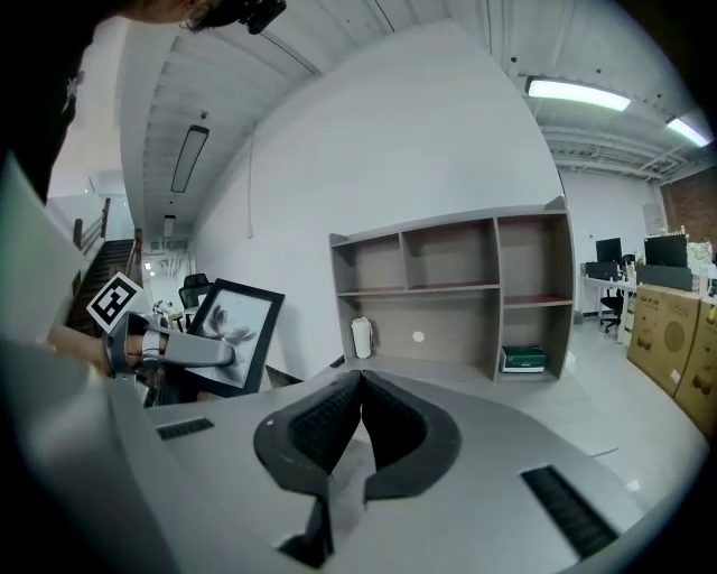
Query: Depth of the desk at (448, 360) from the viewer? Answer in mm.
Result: 653mm from the camera.
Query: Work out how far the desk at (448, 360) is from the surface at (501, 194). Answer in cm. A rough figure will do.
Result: 71cm
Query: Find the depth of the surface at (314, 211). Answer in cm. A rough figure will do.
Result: I'd estimate 92cm.
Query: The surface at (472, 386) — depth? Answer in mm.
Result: 472mm, roughly.
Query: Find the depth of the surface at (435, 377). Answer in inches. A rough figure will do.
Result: About 22in.
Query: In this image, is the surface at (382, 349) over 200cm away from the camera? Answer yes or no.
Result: No.
